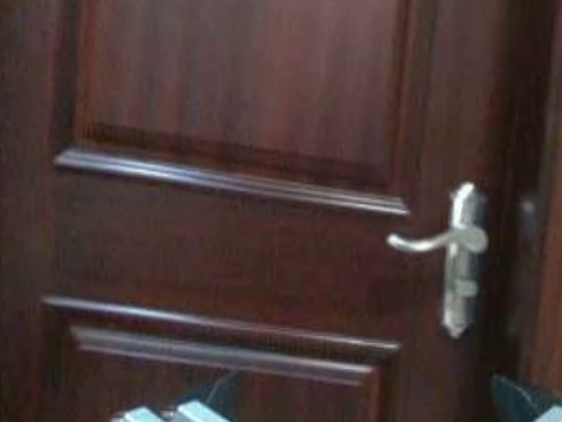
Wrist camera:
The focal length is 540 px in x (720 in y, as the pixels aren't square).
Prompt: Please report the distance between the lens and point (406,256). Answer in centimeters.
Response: 65.1

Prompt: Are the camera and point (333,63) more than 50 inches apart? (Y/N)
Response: N

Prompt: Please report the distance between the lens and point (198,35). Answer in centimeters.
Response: 64.9

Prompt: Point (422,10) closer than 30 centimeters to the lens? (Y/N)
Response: N

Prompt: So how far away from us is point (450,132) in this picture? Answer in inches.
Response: 25.2

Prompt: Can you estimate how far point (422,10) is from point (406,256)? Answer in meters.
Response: 0.225

